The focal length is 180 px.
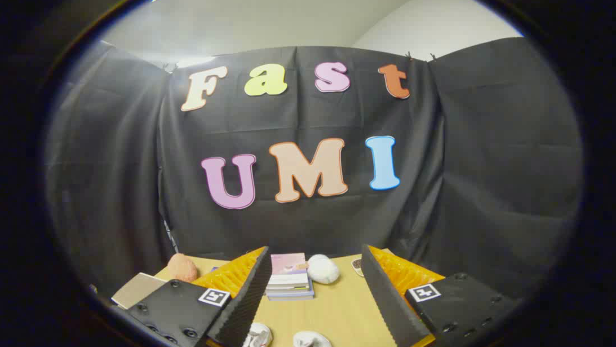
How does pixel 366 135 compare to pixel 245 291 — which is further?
pixel 366 135

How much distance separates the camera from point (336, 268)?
622 millimetres

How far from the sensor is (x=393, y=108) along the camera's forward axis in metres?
0.92

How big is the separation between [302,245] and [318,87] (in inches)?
38.55

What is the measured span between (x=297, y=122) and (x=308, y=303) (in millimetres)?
914

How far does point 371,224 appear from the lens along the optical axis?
0.94 meters

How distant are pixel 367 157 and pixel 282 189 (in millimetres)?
480

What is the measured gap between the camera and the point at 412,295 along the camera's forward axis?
56mm

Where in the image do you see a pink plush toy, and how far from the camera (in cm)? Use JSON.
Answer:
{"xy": [182, 268], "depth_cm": 55.6}

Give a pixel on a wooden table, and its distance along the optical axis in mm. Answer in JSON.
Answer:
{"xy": [342, 312], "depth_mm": 430}

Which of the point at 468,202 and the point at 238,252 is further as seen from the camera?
the point at 238,252

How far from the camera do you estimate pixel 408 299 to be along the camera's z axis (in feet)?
0.19

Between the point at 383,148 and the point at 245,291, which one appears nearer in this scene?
the point at 245,291

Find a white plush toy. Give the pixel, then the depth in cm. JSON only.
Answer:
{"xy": [323, 269], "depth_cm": 60.2}

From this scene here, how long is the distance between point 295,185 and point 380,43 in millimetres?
1667

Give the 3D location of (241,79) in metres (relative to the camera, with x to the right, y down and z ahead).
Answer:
(-0.387, -0.611, 0.883)

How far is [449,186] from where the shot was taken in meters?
0.82

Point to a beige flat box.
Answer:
[136,290]

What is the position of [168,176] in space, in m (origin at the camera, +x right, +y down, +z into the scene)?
(-0.821, 0.017, 0.865)

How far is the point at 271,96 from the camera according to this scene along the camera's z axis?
2.952 feet

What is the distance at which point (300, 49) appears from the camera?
0.90 meters
